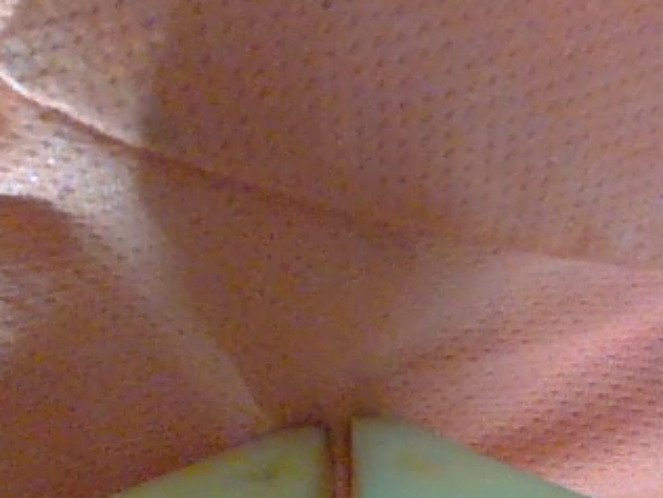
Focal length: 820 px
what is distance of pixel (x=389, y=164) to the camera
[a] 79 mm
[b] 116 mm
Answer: a
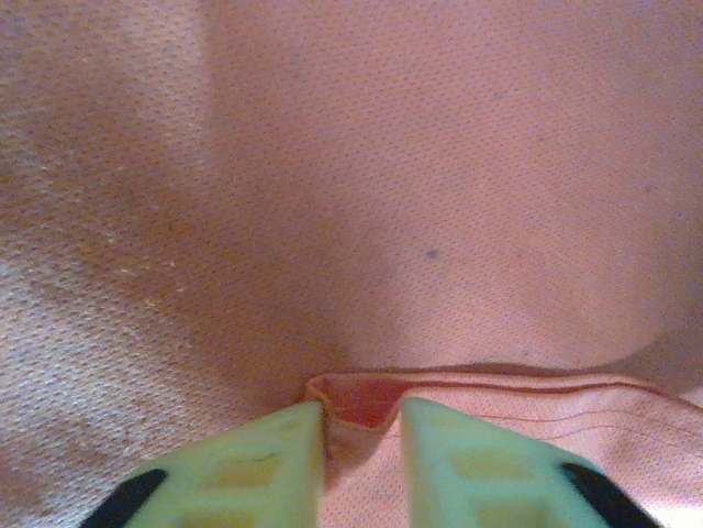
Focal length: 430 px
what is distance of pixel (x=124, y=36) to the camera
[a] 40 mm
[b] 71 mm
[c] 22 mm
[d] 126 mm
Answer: b
